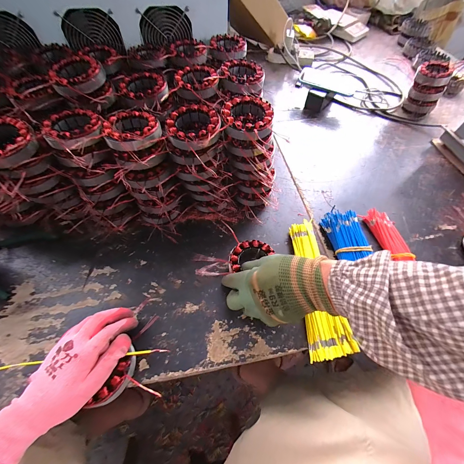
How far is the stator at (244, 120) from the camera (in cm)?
38.3
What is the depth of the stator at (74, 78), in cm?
39.8
